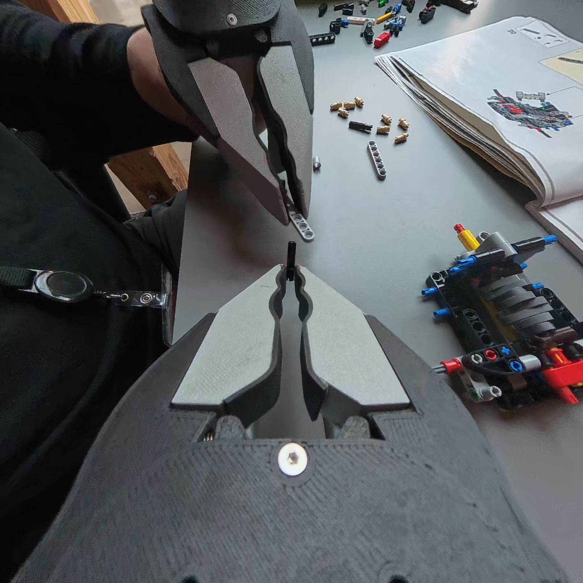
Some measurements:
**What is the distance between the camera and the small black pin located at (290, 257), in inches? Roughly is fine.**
6 inches.

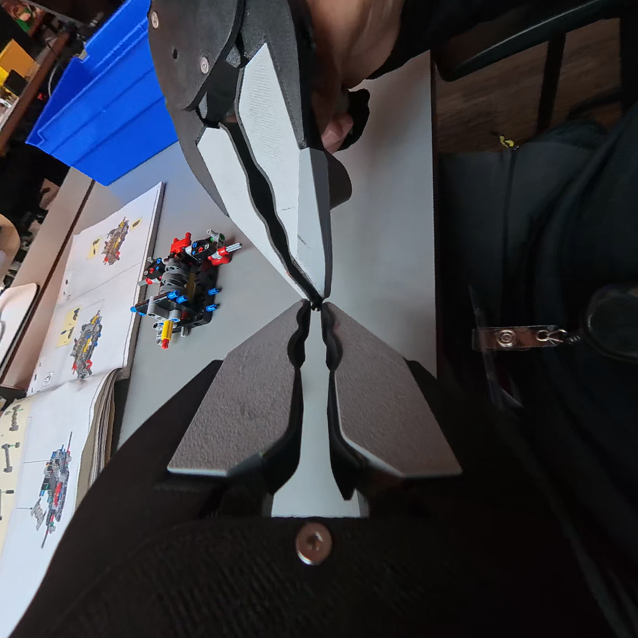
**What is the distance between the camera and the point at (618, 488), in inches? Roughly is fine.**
5 inches.

